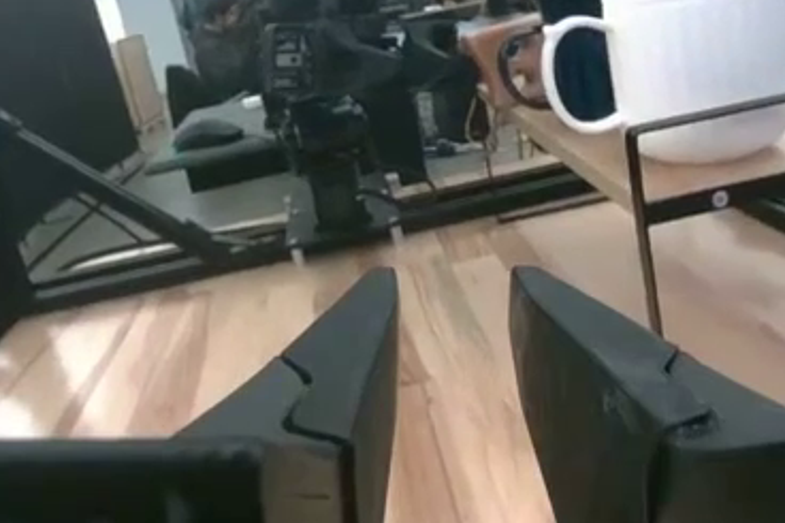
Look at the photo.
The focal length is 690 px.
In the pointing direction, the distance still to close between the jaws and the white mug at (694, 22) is 0.220 m.
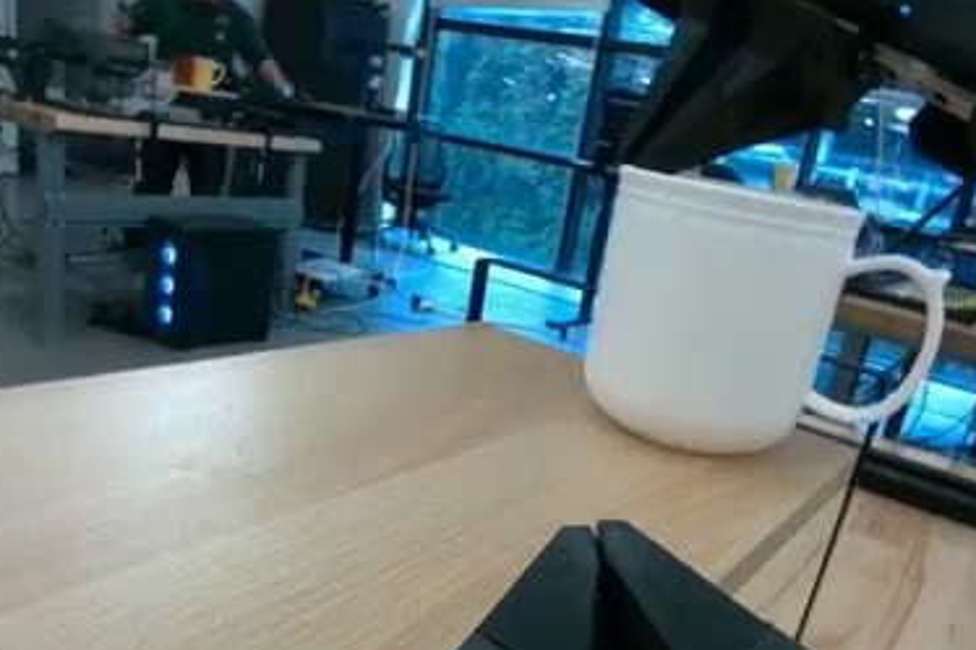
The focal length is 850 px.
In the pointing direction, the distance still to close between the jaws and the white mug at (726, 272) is 0.165 m.
